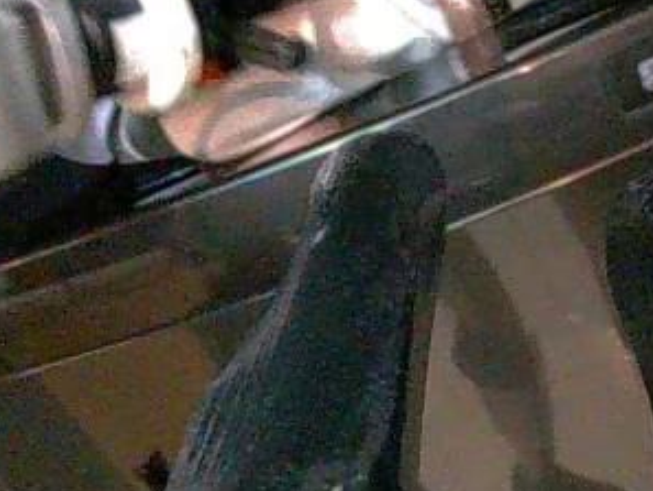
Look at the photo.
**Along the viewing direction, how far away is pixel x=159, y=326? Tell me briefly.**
Measured from the camera, pixel x=159, y=326 is 15.3 inches away.

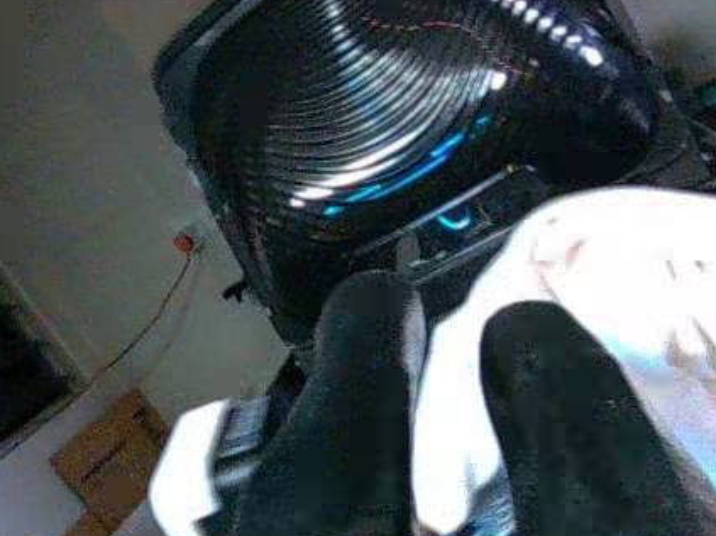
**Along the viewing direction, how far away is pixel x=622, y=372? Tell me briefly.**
Measured from the camera, pixel x=622, y=372 is 3.0 inches away.

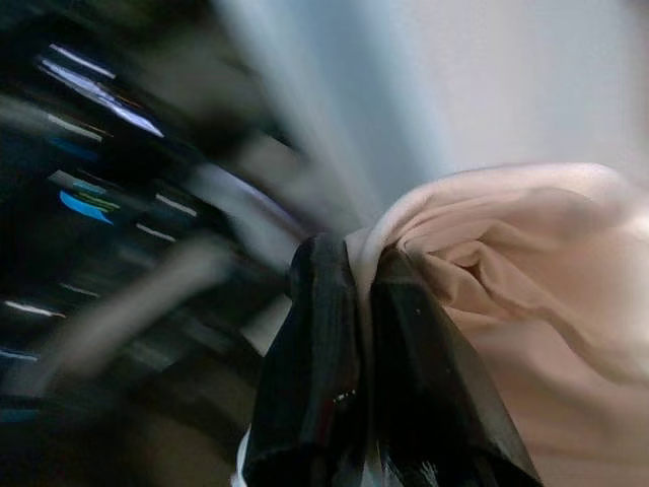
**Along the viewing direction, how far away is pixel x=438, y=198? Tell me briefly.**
Measured from the camera, pixel x=438, y=198 is 3.5 inches away.

